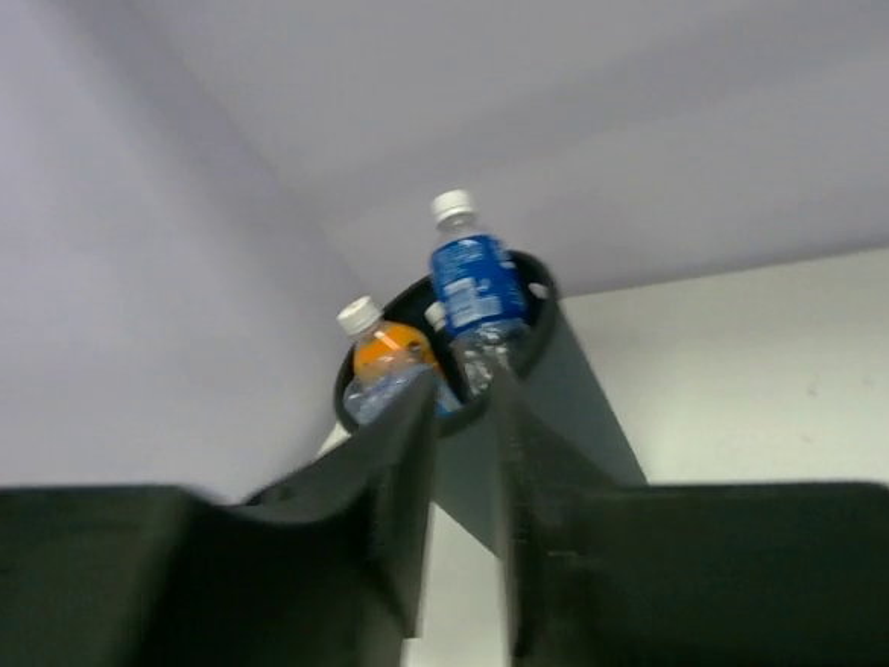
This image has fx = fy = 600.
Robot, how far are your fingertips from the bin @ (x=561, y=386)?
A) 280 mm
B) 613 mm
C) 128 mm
A) 280 mm
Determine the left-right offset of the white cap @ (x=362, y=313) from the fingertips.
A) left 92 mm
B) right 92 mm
A) left 92 mm
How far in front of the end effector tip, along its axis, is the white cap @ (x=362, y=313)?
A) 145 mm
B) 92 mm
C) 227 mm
C) 227 mm
